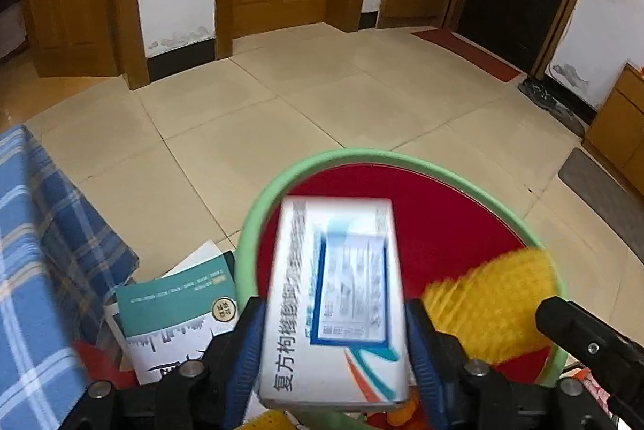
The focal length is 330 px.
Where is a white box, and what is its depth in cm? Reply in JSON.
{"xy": [336, 317], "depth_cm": 10.6}
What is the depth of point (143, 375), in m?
0.329
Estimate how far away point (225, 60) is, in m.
1.403
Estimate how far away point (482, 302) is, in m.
0.168
